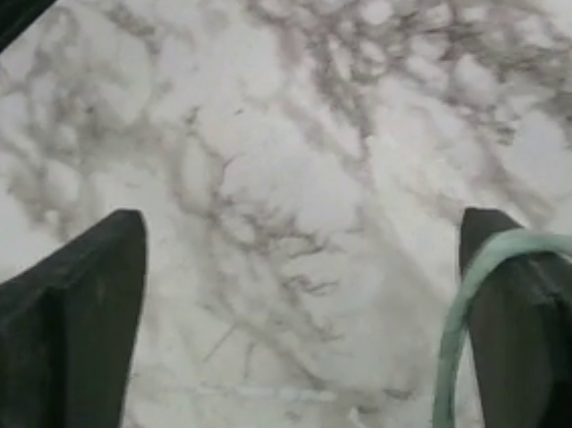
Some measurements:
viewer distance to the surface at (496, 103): 47.7 cm
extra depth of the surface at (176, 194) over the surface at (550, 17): 7.4 cm
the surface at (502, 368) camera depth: 12.0 cm
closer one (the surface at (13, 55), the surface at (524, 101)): the surface at (524, 101)
